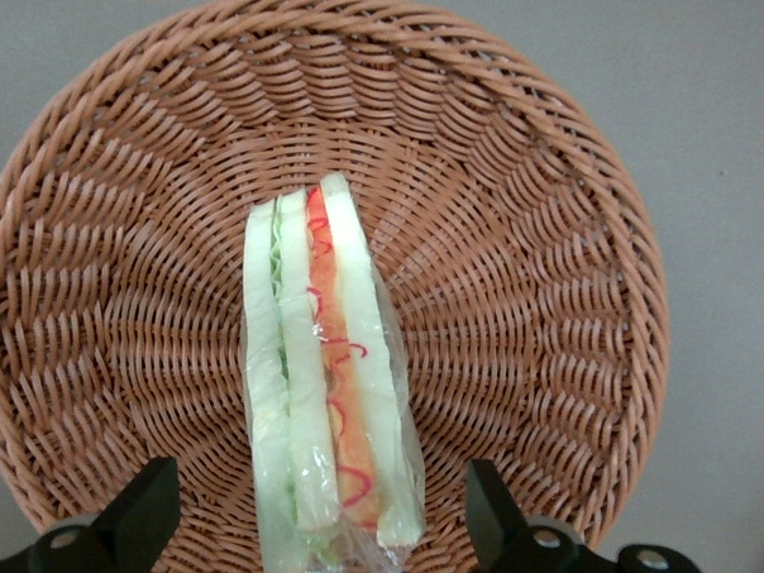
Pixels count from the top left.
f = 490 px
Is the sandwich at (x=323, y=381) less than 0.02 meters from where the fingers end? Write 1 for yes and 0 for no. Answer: 0
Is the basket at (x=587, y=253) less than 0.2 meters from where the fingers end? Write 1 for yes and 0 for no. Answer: 1
